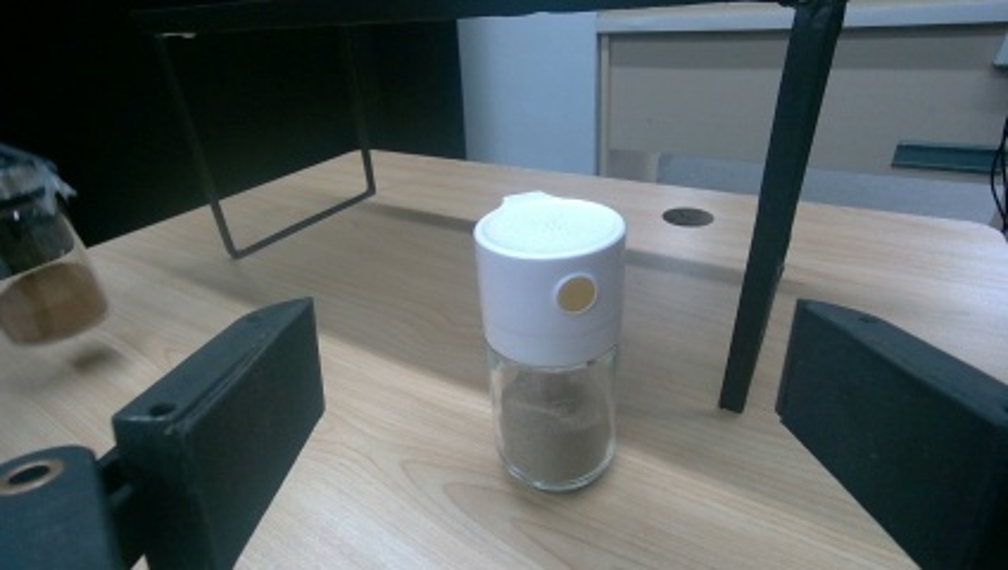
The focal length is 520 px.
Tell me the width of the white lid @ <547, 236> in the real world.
I'd say 5.8 cm.
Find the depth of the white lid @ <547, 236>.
Its depth is about 21.3 cm.
